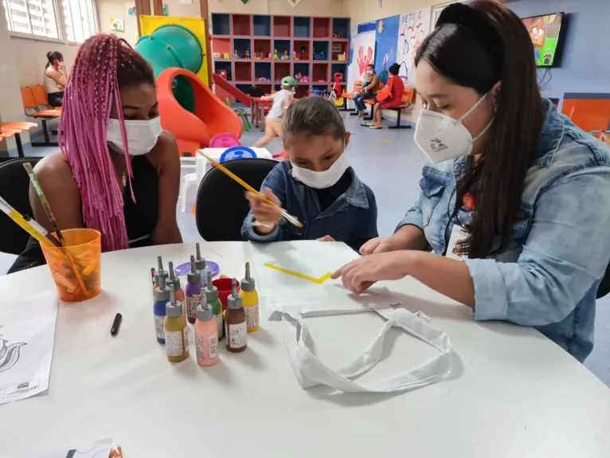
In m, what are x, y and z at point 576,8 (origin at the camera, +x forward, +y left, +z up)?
(3.88, -2.44, 1.99)

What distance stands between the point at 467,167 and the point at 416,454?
740mm

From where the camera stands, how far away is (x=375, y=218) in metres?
1.43

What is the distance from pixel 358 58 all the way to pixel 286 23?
199 cm

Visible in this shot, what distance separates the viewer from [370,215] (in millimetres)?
1404

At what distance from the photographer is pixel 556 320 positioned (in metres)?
0.77

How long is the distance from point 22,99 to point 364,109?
19.6 ft

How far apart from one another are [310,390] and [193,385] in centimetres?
17

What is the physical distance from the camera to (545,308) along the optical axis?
745mm

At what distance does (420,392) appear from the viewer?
0.62m

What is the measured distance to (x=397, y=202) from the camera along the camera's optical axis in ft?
11.3

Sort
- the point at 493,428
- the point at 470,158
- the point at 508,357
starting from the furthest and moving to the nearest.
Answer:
the point at 470,158
the point at 508,357
the point at 493,428

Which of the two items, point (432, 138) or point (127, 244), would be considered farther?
point (127, 244)

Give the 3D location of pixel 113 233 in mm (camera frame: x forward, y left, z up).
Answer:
(1256, 559, -14)

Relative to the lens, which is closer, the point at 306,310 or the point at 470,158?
the point at 306,310

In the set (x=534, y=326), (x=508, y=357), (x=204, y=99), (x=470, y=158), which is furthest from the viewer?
(x=204, y=99)

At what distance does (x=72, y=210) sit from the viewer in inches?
46.7

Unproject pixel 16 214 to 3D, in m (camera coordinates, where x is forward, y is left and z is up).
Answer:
(0.74, 0.50, 0.02)

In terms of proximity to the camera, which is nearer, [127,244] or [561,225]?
[561,225]

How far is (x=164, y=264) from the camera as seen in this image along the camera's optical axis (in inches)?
39.7

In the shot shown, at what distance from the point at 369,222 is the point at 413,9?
6745 mm

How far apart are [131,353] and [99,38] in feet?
3.08

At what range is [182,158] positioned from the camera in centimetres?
310
